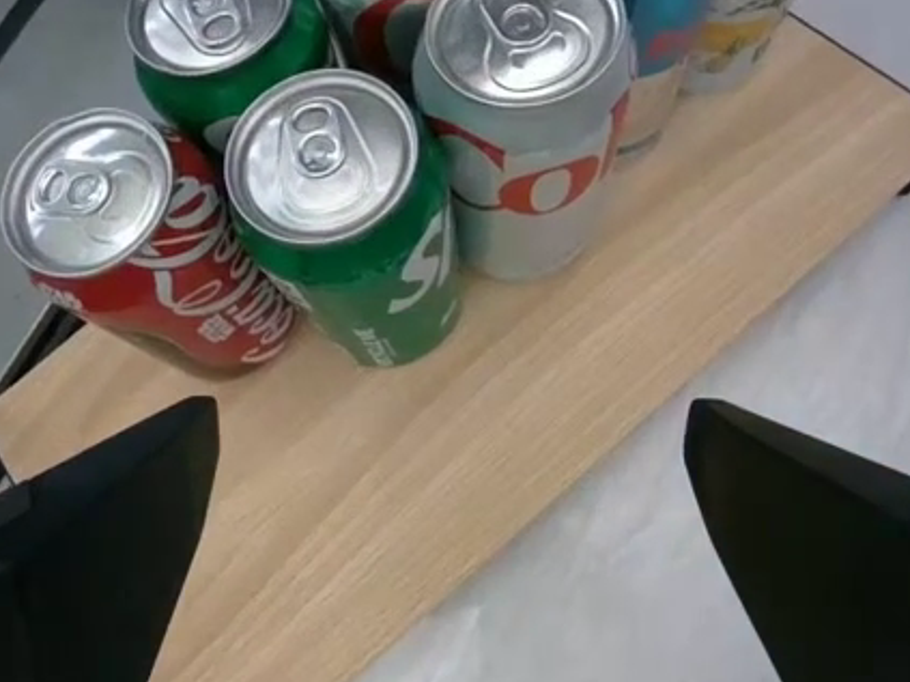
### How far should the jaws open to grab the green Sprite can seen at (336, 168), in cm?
5.9 centimeters

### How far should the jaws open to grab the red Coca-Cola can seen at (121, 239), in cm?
6.0 centimeters

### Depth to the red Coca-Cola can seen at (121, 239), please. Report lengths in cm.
19.2 centimeters

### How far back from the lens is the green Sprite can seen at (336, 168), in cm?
18.4 centimeters

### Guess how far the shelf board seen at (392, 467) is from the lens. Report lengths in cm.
27.6 centimeters

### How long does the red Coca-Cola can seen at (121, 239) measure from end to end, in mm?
107 millimeters

